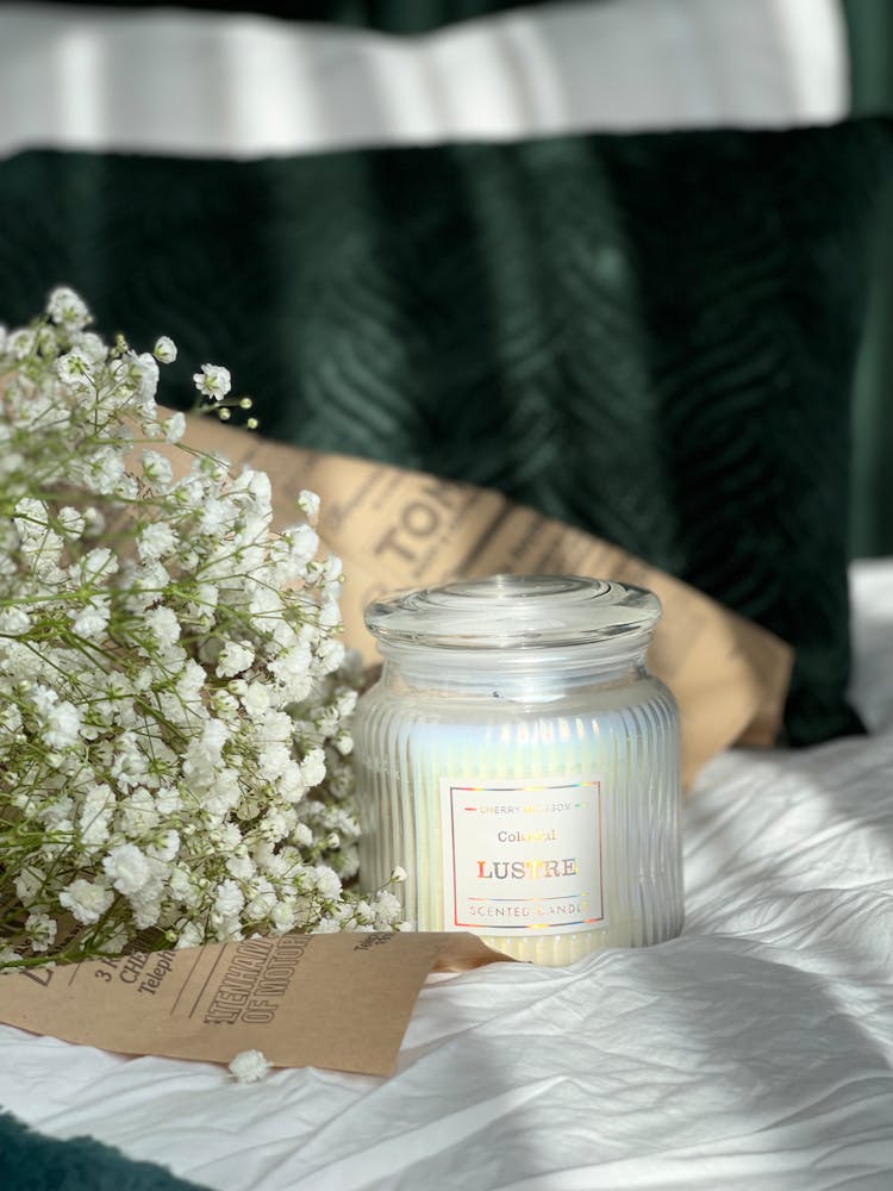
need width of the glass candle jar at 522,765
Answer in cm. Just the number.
9.2

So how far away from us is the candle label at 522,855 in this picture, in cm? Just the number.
59.6

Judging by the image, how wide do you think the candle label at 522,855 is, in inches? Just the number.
1.8

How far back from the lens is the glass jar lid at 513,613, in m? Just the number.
0.615

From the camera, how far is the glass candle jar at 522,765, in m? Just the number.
0.596

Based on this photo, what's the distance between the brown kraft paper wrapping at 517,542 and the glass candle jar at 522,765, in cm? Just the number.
17.6

